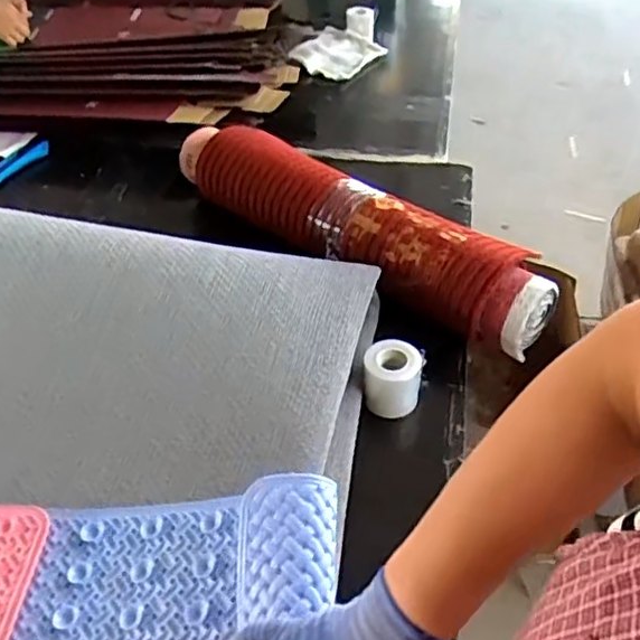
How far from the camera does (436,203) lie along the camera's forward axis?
106.6 cm

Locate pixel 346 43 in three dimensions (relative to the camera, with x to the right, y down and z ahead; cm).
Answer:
(5.5, -57.2, 140.8)

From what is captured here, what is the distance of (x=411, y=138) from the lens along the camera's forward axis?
119.9 centimetres

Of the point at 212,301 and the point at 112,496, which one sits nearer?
the point at 112,496

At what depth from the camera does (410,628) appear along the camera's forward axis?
0.427m

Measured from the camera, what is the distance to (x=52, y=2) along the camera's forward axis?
1484 millimetres

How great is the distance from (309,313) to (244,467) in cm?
18.2

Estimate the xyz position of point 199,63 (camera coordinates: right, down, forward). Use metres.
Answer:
(-0.190, -0.409, 1.103)

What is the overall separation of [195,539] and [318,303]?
0.909ft

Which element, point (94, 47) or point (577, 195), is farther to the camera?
point (577, 195)

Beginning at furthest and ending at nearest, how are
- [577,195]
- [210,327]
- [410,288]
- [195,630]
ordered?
[577,195] → [410,288] → [210,327] → [195,630]

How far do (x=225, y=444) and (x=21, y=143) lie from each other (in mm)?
705

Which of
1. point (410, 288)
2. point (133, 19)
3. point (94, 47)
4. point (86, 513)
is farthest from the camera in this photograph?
point (133, 19)

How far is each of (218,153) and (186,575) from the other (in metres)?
0.574

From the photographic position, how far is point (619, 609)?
256 mm

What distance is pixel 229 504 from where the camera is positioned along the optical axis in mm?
613

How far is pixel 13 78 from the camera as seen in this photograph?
1.090m

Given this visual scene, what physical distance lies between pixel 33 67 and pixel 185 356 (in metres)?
0.650

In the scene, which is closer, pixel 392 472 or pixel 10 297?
pixel 10 297

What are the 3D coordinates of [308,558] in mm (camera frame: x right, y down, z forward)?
(-9, 188, 538)

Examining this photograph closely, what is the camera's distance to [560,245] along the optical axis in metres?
2.136

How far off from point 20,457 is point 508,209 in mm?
1832

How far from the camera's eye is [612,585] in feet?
0.869
